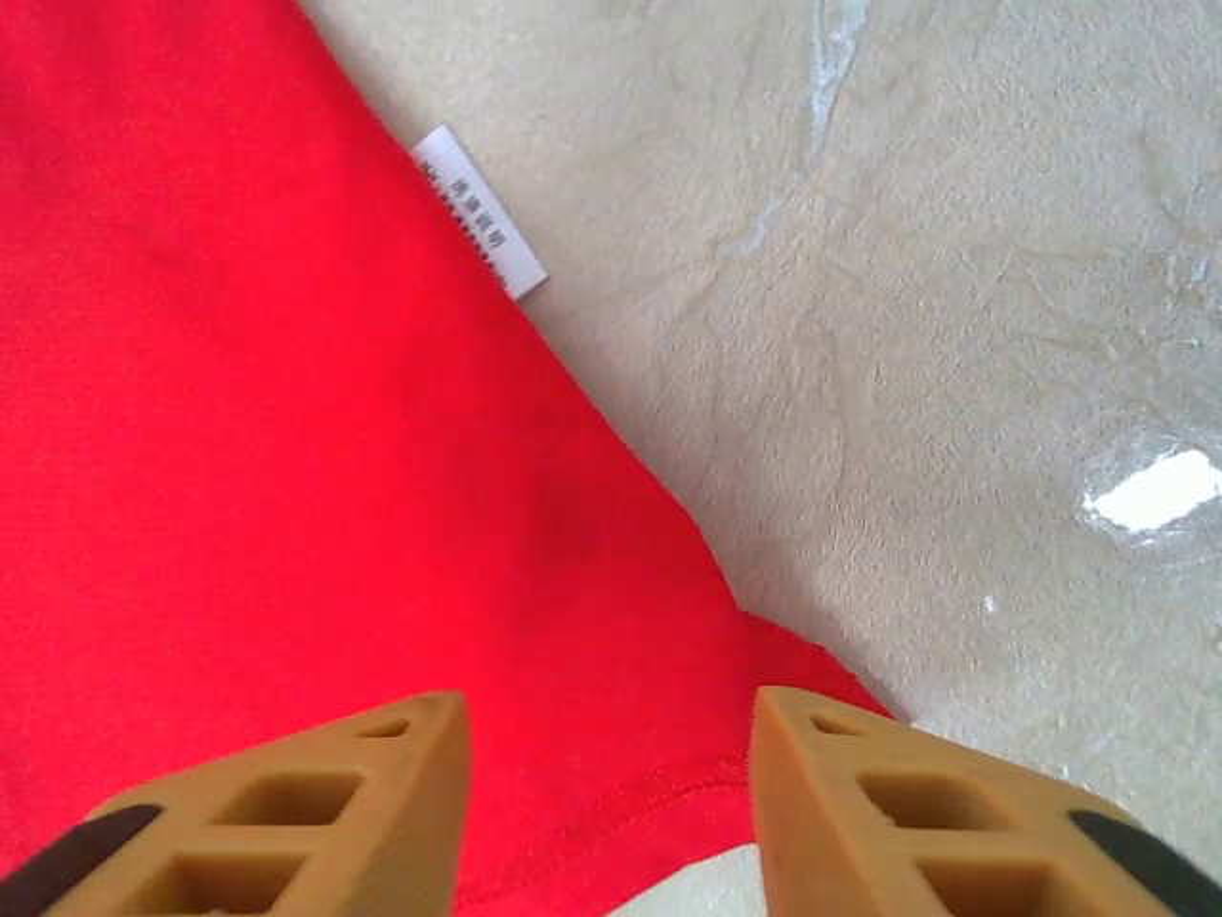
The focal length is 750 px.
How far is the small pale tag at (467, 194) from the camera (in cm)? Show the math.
Physical size ≈ 3.1 cm
Opposite edges: (427, 134), (532, 289)
Apparent size = √((532 - 427)² + (289 - 134)²) = 187 px
Distance = focal length · physical size / apparent size = 750 · 3.1 / 187 = 12.4 cm
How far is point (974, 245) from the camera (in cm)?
10.5
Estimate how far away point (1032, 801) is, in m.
0.07
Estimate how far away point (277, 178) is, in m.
0.13
